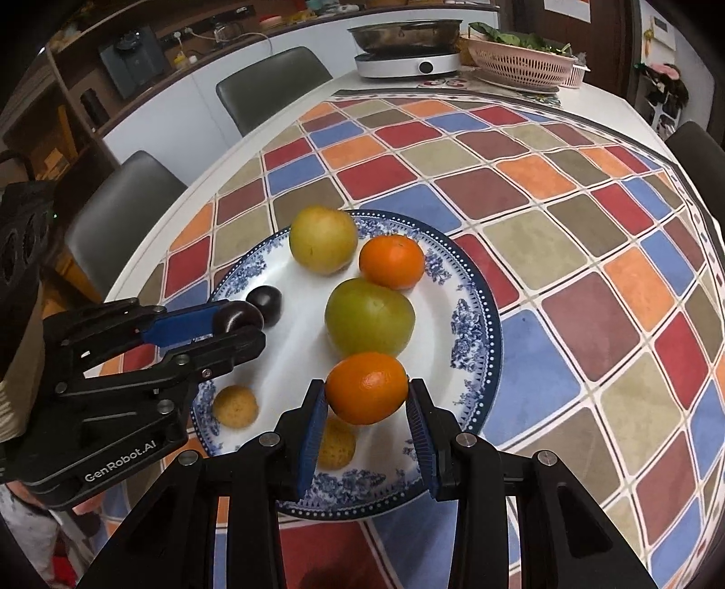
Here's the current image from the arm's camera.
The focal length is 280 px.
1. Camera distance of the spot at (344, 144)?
It's 31.3 cm away.
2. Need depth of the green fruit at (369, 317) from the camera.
13.1 cm.
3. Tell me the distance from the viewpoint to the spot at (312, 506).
11.9 cm from the camera.
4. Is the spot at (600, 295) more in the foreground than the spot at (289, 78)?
yes
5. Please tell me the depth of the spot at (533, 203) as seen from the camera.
20.3 cm or so.
